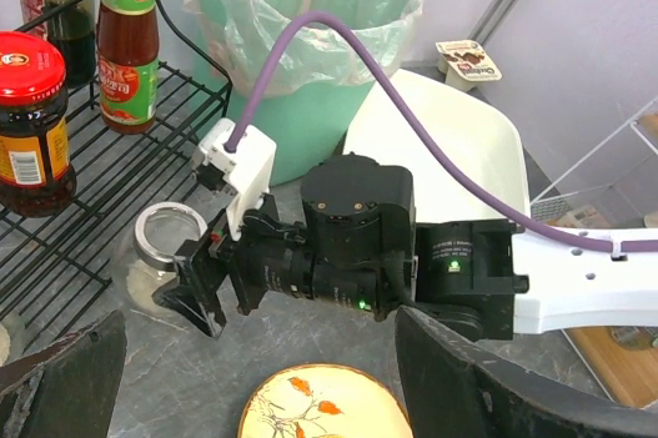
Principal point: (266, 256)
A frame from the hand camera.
Q1. Report the 3D vector pointing from the gripper's fingertips to the red-lidded jar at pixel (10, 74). Axes: x right, y up, z backward. Units: cm.
A1. -16.0, 13.6, -15.9

Q2. Give the sauce bottle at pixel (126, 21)'s coordinates in the camera frame, in cm, with axes x right, y up, z backward.
A2. -11.1, 18.8, -38.8

